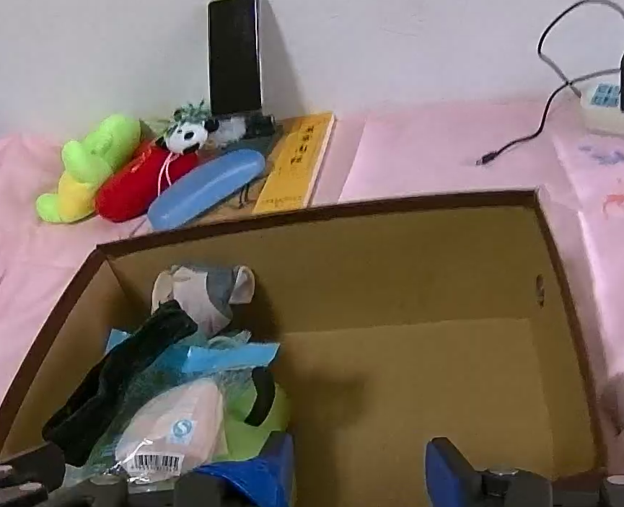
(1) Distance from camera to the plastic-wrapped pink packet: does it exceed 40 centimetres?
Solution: No.
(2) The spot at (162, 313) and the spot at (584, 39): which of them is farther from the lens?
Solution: The spot at (584, 39).
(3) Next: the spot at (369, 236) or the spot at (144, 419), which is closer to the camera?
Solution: The spot at (144, 419).
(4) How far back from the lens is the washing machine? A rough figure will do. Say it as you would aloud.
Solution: Can't see any washing machine.
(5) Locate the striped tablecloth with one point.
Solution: Not in the image.
